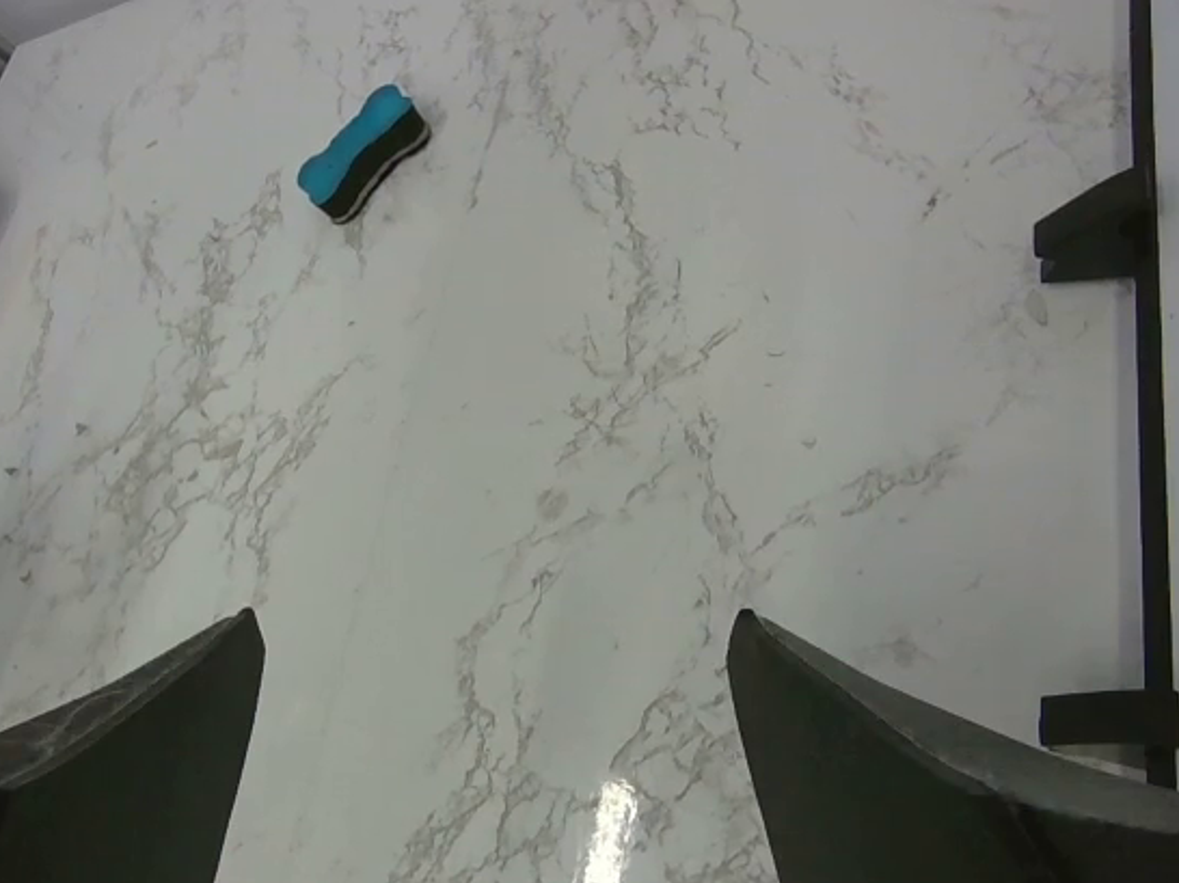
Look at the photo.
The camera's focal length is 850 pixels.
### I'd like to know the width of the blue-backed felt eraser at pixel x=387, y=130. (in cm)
3.1

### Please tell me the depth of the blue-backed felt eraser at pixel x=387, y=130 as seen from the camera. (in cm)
42.9

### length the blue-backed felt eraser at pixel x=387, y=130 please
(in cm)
6.9

